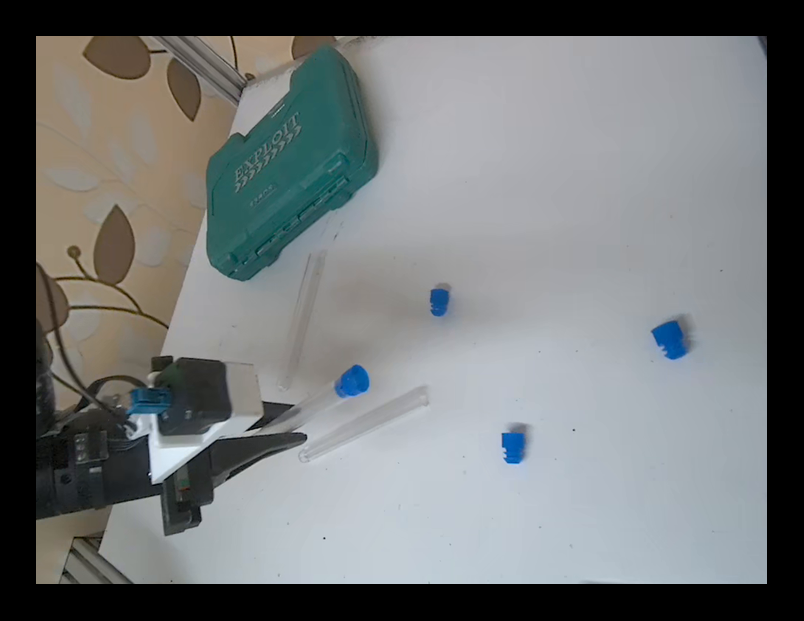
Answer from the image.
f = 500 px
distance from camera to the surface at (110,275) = 0.726 m
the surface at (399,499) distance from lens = 0.404 m
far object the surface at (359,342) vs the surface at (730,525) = The surface at (359,342)
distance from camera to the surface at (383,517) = 0.408 m
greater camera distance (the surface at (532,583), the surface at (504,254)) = The surface at (504,254)
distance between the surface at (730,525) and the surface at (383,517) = 0.240 m
